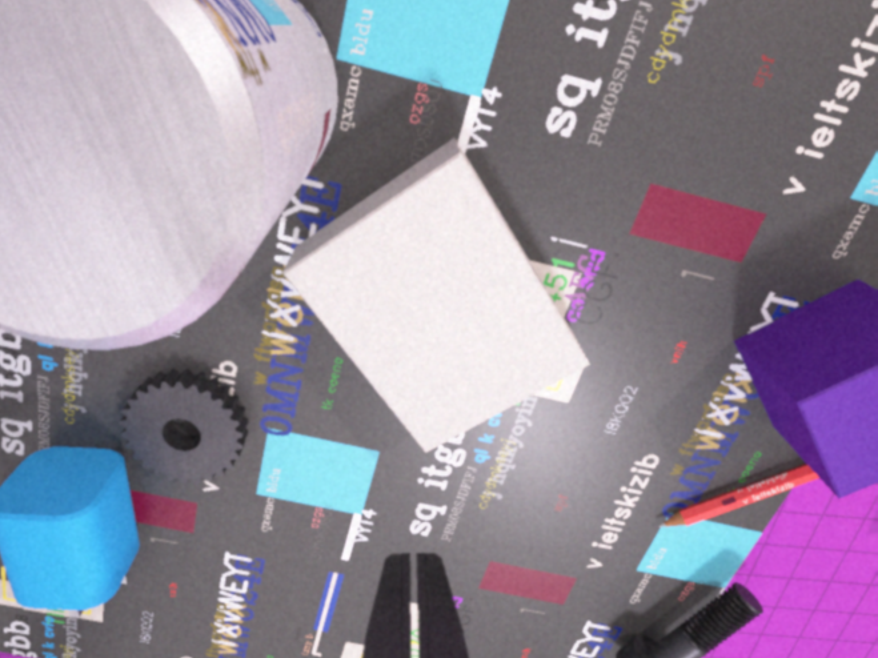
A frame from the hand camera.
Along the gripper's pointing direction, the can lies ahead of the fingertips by 0.7 centimeters.
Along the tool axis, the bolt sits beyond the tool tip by 10.3 centimeters.
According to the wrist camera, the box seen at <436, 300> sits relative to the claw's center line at 1.1 centimeters up.
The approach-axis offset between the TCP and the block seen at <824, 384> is 8.4 centimeters.
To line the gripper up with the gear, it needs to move 9.3 centimeters left.
